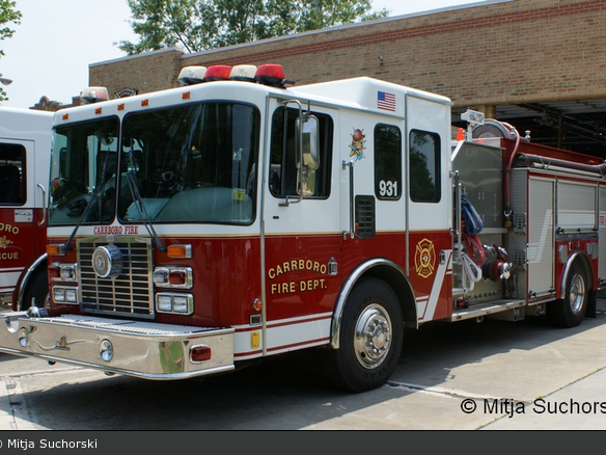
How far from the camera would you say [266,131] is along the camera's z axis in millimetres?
5088

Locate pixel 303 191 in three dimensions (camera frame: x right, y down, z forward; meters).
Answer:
(0.00, -0.28, 5.41)

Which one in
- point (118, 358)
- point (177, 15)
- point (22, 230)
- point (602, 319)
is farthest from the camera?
point (177, 15)

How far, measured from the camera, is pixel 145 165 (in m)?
5.34

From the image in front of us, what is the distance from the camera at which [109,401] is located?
236 inches

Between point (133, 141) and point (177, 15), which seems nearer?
point (133, 141)

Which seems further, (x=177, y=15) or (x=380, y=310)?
(x=177, y=15)

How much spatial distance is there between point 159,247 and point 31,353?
1462 millimetres

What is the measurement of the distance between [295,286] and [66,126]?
2531 mm

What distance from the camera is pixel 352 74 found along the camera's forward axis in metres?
16.0

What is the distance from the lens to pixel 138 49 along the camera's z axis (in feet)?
140

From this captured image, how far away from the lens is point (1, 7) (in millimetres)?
22369

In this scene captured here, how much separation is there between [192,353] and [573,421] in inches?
113

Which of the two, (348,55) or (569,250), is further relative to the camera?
(348,55)

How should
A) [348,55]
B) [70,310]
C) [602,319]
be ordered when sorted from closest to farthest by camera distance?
1. [70,310]
2. [602,319]
3. [348,55]

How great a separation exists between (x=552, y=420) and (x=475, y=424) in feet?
1.98

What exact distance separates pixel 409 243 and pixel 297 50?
11.4 meters

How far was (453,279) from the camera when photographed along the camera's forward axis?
24.7 feet

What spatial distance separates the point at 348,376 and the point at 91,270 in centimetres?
229

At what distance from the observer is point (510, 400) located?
5741 millimetres

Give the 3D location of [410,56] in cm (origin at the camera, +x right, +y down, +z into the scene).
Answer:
(235, -373, 1523)

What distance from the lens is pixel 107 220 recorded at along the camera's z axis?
5547 mm

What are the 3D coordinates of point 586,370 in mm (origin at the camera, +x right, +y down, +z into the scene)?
(2808, 1412, 6882)
